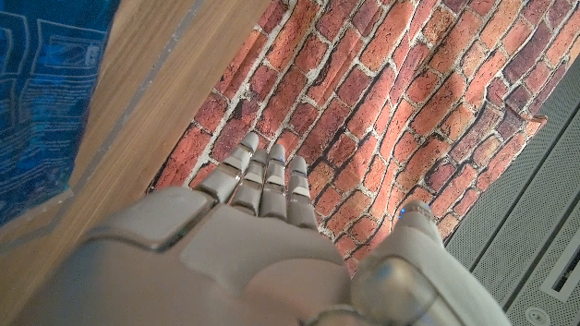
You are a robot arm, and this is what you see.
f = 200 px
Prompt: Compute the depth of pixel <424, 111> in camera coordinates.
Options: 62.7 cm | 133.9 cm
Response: 62.7 cm

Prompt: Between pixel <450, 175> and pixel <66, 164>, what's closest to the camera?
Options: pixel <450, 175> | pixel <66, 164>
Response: pixel <66, 164>

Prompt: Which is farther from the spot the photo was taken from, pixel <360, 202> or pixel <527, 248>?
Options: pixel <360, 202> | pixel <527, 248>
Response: pixel <527, 248>

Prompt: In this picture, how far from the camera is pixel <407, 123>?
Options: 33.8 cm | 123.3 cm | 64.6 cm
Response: 64.6 cm

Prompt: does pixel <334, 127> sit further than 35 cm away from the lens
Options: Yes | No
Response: Yes

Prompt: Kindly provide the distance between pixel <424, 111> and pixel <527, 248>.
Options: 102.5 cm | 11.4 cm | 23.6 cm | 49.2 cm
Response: 102.5 cm

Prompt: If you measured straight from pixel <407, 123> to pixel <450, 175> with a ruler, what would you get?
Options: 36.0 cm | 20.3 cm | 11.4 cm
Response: 20.3 cm

